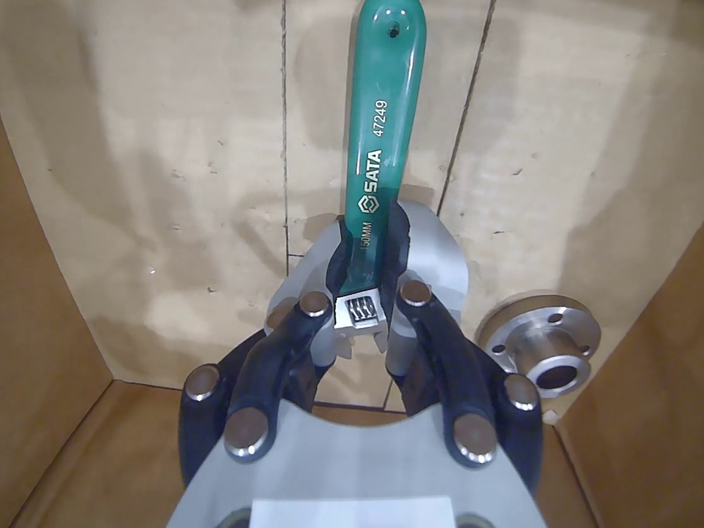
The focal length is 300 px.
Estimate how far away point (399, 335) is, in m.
0.08
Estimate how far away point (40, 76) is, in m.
0.10
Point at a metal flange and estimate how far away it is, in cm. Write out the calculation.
Location: (542, 346)
Endpoints: (500, 303), (590, 372)
Size in pixels = √((590 − 500)² + (372 − 303)²) = 113 px
True size ≈ 4.8 cm
Distance from the camera = focal length × true size / size in pixels = 300 × 4.8 / 113 = 12.7 cm
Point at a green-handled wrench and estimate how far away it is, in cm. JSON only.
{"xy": [381, 156], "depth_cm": 10.4}
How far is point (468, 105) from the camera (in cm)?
10.0
